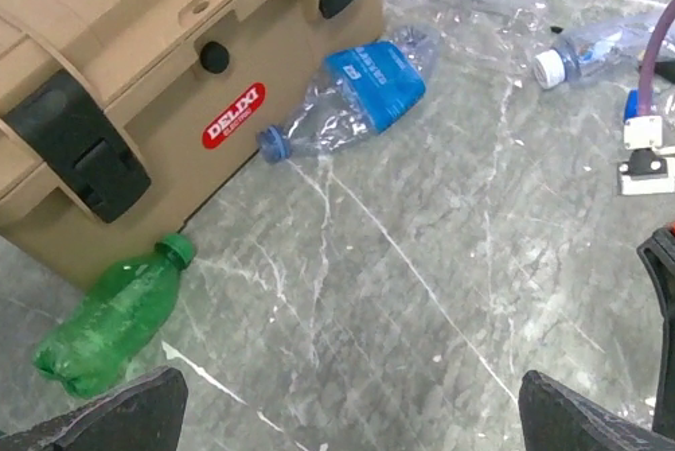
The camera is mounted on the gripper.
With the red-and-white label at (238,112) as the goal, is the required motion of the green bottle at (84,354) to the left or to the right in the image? right
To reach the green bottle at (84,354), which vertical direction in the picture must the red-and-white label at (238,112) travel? down
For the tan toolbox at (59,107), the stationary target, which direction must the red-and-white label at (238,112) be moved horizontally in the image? left
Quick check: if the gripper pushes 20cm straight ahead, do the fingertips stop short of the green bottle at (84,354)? no
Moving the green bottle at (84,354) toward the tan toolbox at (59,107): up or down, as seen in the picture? up
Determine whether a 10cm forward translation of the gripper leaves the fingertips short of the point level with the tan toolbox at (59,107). yes
